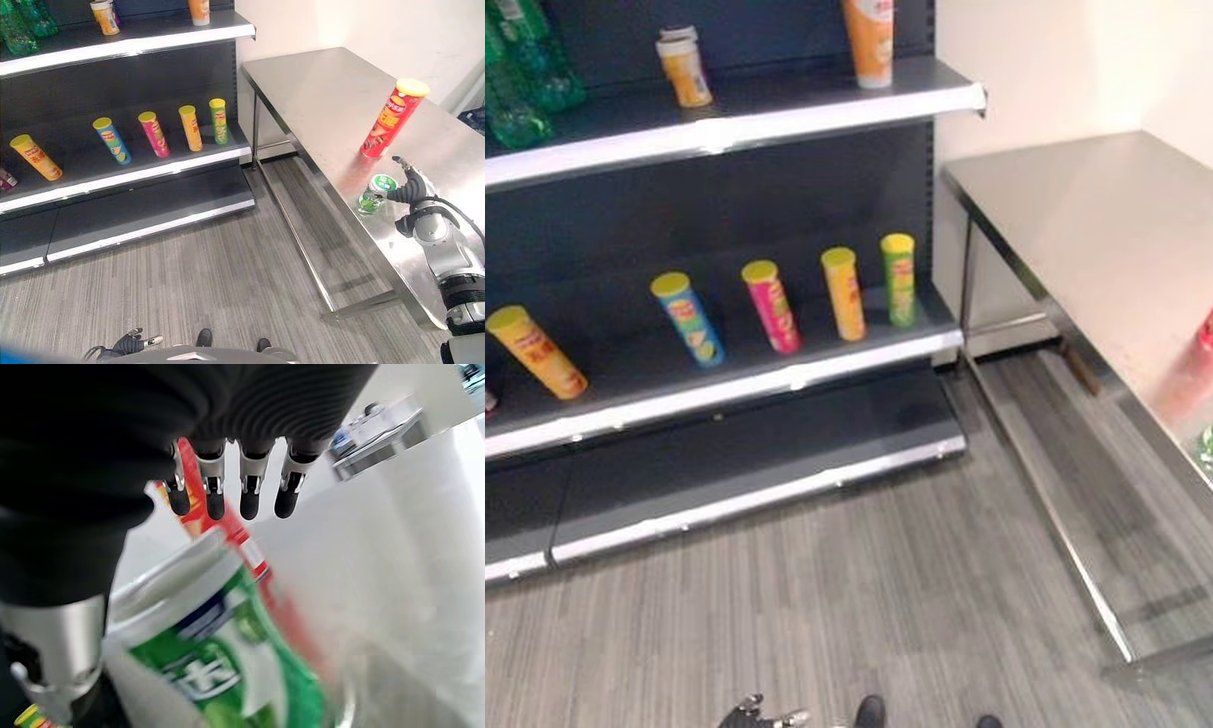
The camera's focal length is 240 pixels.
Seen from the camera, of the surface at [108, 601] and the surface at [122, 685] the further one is the surface at [122, 685].
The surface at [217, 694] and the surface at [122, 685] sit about 6.4 cm from each other.
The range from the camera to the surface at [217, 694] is 12.3 cm.
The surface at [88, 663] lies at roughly 6.7 cm from the camera.
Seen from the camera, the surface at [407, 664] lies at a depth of 19.0 cm.
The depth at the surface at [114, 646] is 11.4 cm.
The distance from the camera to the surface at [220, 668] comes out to 12.0 cm.
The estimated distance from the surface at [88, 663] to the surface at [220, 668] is 6.9 cm.
